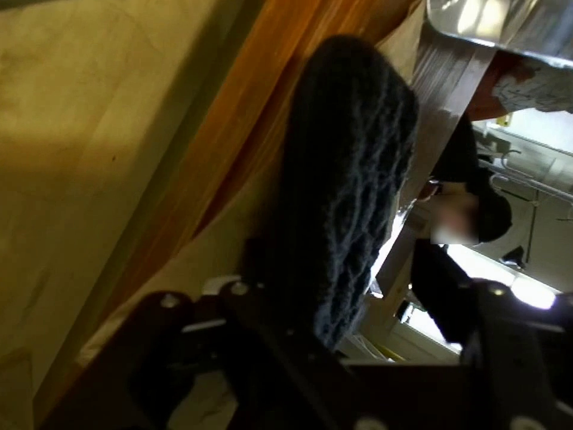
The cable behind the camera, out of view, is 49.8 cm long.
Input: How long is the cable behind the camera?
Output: 49.8 cm
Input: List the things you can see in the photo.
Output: Dark textured fabric, wooden surfaces, black gripper parts, shiny metal object, person, bright lights
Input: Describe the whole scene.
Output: The view is tilted, with a pale wooden surface and an orange-brown wooden edge on the left and a dark, quilted-looking fabric item in the middle. Black gripper parts fill the bottom edge. On the right, a person in dark clothing with a blurred face appears in a room with bright lights, and a shiny metal object sits in the top corner.
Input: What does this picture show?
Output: A dark, textured cloth-like item lies by a wooden edge near black gripper parts, with a person in the background.
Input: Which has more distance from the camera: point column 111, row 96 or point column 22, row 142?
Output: Point column 111, row 96.
